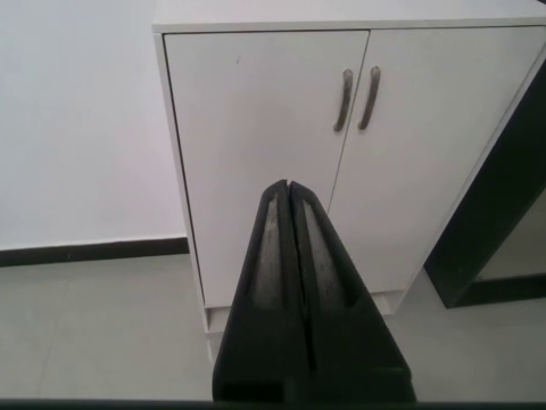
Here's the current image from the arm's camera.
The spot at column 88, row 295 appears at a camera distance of 102.8 centimetres.
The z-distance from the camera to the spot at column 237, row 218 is 65.0 centimetres.
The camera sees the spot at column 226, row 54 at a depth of 44.0 centimetres.
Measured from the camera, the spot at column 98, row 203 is 95.9 centimetres away.
